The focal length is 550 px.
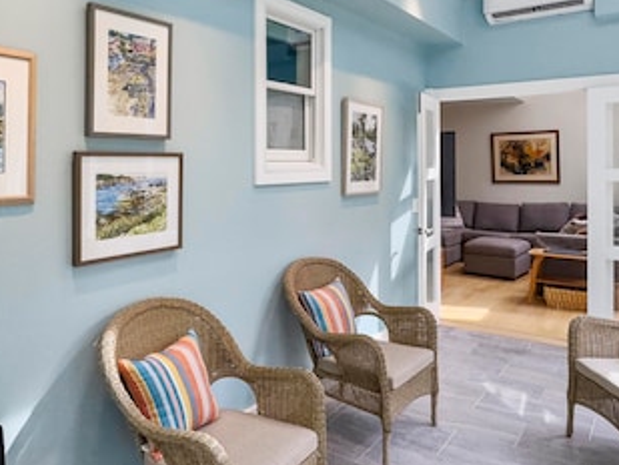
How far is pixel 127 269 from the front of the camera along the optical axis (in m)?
2.21

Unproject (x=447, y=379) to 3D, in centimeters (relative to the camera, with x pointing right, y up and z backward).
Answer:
(92, -100, -383)

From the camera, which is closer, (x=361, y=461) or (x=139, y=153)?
(x=139, y=153)

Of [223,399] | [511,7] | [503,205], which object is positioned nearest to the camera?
[223,399]

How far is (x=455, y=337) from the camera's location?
15.7ft

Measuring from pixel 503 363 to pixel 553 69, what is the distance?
2280 mm

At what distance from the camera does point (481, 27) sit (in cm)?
463

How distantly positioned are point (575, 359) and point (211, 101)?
2.26m

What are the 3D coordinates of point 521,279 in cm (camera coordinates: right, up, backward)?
(280, -63, -758)

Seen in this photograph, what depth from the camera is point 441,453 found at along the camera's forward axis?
2821 mm

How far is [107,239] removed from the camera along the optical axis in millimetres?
2091

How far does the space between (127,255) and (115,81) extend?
0.68 metres

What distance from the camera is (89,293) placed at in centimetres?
206

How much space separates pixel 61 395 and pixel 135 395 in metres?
0.29

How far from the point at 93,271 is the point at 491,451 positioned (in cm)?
213

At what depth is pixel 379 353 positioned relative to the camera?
2.62m

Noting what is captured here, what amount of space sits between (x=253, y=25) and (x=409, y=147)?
7.05ft

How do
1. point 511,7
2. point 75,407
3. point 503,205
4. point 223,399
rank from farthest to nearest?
1. point 503,205
2. point 511,7
3. point 223,399
4. point 75,407

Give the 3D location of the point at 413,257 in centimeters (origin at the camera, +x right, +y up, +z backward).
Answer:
(87, -21, -476)

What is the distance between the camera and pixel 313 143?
11.4ft

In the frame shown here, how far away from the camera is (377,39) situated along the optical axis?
4091mm

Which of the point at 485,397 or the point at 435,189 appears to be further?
the point at 435,189

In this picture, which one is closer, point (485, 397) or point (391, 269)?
point (485, 397)
